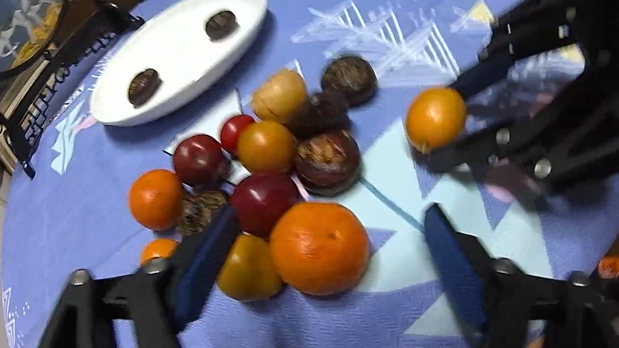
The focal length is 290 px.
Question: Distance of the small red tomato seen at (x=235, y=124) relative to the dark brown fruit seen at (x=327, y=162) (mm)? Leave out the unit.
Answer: 76

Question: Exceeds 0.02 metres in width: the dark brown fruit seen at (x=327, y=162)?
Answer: yes

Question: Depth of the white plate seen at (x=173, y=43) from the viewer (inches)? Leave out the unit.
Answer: 13.7

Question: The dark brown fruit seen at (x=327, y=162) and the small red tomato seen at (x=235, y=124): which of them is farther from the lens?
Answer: small red tomato

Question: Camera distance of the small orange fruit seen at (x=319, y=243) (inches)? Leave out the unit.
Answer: 4.5

